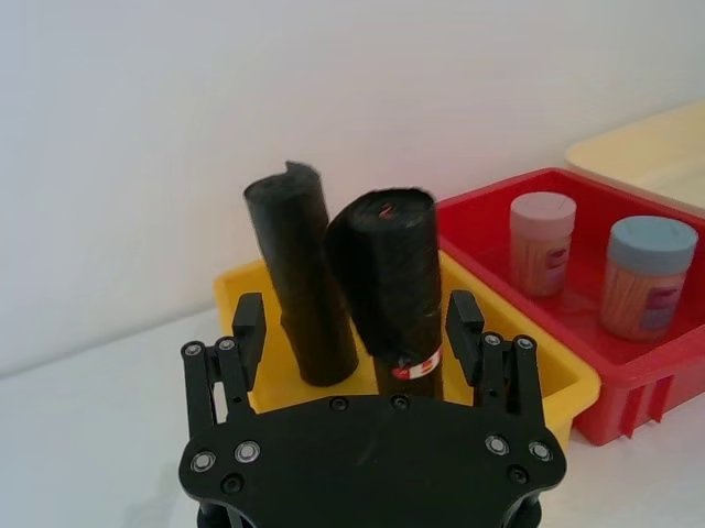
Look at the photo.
(1) Which has more distance from the camera: point (65, 336) or the slimmer plain black roll at (299, 276)?
Solution: It would be point (65, 336).
(2) Estimate the extra distance from the camera to point (45, 274) compared with point (584, 442).
Solution: Just about 9.5 centimetres.
(3) Looking at this photo, what's the depth of point (674, 314)?
Solution: 36.6 centimetres, roughly.
(4) How far is point (390, 436) from me, looking through this camera?
Solution: Roughly 11.1 centimetres.
(5) What distance separates point (638, 52) from the camera?
Solution: It's 52.2 centimetres away.
(6) How far is point (218, 491) from where the picture was taken?
Solution: 9.9 centimetres.
(7) dist point (45, 274) to the slimmer plain black roll at (299, 276)?
Solution: I get 26.4 centimetres.
